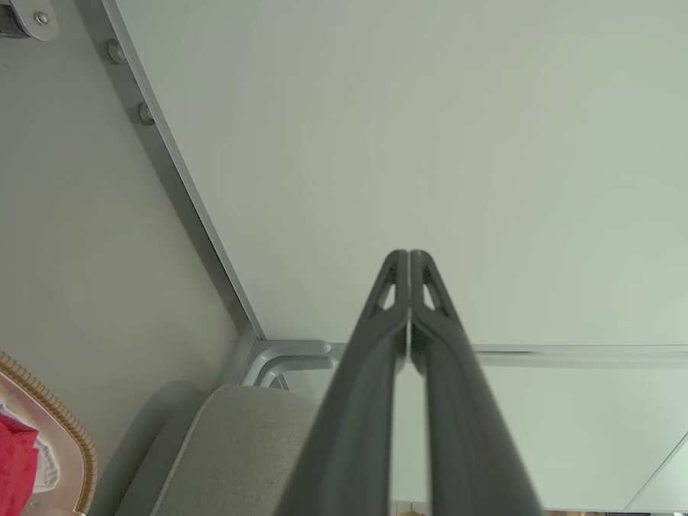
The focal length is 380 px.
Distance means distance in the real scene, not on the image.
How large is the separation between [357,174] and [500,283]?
1.126ft

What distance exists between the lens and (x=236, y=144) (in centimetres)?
61.9

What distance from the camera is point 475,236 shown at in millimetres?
631

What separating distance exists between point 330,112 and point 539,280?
0.48m

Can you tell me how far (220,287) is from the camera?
3.016ft

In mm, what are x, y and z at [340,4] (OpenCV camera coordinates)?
(-5, -320, 457)

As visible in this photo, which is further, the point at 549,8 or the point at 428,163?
the point at 428,163

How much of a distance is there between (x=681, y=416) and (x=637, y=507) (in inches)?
18.47

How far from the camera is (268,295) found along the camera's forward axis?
84.0 cm

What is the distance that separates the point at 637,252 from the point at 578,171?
0.20 metres

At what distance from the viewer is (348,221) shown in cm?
67.1

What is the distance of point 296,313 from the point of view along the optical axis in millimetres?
861

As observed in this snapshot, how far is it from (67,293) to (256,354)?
1.553ft

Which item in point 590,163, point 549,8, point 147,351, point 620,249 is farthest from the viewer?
point 147,351

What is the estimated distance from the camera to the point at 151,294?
27.97 inches

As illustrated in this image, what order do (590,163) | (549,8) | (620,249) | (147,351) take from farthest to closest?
(147,351)
(620,249)
(590,163)
(549,8)

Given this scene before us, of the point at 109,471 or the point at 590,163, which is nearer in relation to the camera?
the point at 590,163

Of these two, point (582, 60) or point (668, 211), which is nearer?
point (582, 60)

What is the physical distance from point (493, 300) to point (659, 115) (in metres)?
0.41

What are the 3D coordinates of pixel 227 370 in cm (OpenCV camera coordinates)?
(-27.0, 26.6, 93.7)

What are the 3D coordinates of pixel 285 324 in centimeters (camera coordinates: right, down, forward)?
(-13.1, 15.2, 89.4)

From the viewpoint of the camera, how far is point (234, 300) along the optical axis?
38.07 inches

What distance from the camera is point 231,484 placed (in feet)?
1.86
